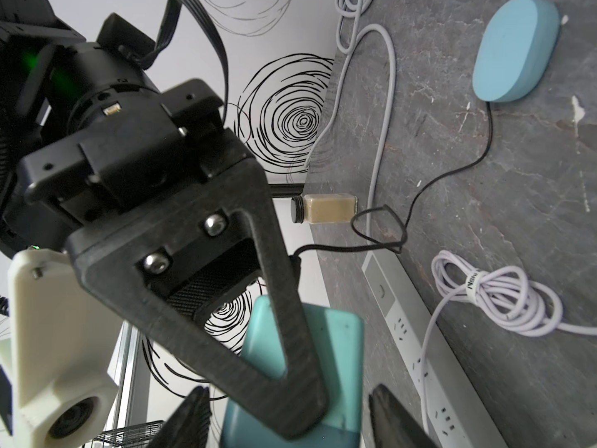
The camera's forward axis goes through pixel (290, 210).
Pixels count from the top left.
Input: camera frame (x right, y down, z forward): where is the white power strip relative to the fingertip point, in inches?
Output: (5.7, 4.5, 5.4)
Input: Using camera axes x right, y down, z forward, what displacement in inches would take the gripper's fingertips to the teal charger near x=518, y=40?
Output: (5.8, -6.2, 3.4)
